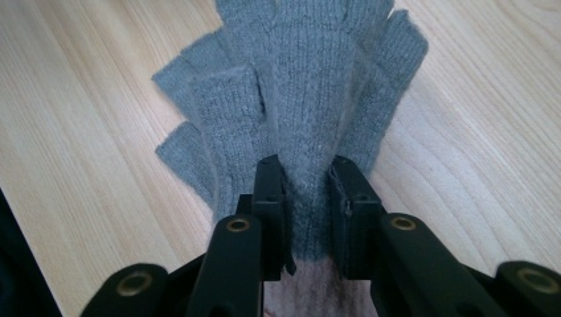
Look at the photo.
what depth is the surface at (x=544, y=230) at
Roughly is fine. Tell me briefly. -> Looks like 6 in.
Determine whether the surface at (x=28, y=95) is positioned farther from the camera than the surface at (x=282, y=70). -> yep
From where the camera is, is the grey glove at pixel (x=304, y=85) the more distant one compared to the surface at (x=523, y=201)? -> nope
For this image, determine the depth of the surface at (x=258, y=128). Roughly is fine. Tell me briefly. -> Looks like 4 in.
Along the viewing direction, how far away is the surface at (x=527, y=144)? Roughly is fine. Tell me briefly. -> Maybe 6 in.
